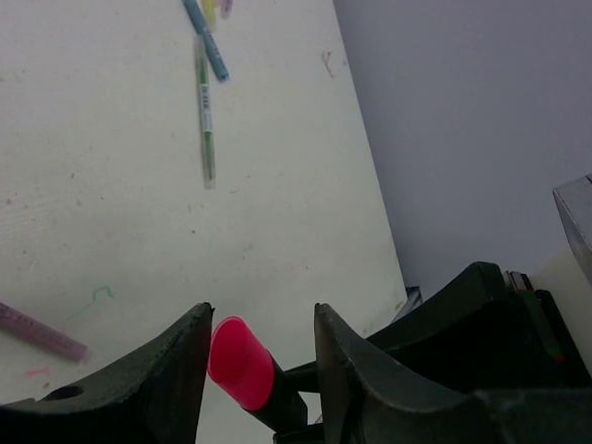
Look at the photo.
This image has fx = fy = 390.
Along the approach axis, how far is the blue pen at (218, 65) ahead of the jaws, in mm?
315
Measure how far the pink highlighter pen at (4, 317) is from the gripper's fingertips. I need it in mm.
163
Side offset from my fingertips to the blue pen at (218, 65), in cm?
left by 6.0
